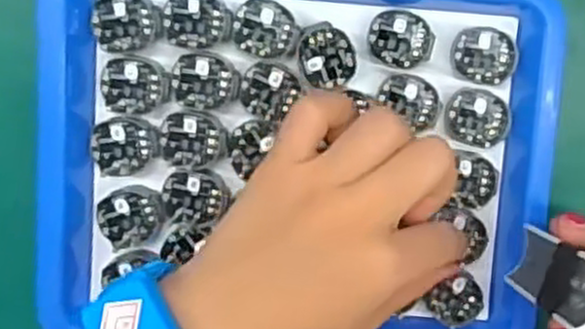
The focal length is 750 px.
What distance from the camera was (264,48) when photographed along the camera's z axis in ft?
1.091

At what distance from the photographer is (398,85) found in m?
0.334

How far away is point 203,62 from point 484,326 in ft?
0.579

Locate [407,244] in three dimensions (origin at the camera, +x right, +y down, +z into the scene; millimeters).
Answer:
(44, 30, 283)

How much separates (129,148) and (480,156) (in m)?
0.156

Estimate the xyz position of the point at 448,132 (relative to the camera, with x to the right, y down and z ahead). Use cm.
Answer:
(7.1, -1.4, 33.7)

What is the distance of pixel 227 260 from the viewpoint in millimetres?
279

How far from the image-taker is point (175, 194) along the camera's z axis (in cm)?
34.5

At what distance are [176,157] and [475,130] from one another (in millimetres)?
134

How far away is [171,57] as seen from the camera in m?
0.334

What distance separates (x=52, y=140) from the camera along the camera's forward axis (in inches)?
12.90

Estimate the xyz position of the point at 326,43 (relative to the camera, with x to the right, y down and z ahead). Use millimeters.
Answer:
(15, -53, 332)

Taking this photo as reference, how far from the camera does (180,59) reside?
0.334 m

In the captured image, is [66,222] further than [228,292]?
Yes

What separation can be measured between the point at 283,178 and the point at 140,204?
0.297 feet

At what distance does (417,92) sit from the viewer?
33.3cm

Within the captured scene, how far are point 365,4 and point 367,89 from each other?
3.7 centimetres

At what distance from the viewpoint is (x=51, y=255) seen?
1.105 feet

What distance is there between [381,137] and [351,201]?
0.087 feet

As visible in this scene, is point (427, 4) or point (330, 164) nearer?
point (330, 164)
